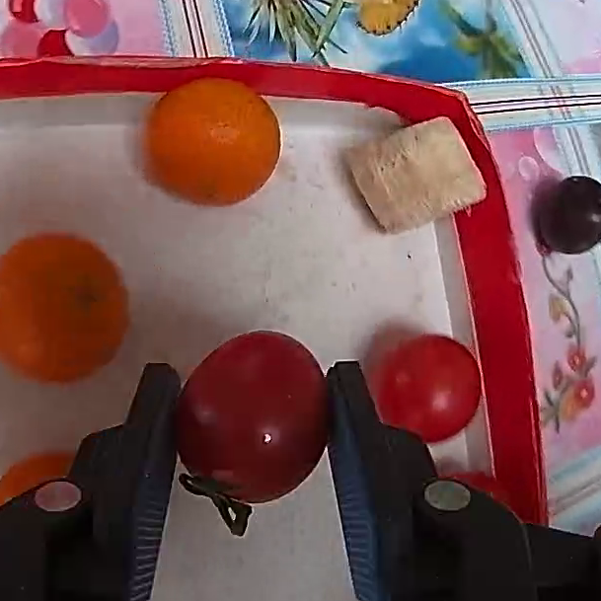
**Question:** Width of the pale cut chunk located at (x=414, y=175) please.
**Answer:** ~0.034 m

**Question:** Now find how far the dark red tomato located at (x=425, y=384) is from the pale cut chunk located at (x=414, y=175).
**Answer:** ~0.057 m

**Question:** Depth to the pale cut chunk located at (x=414, y=175), please.
**Answer:** ~0.163 m

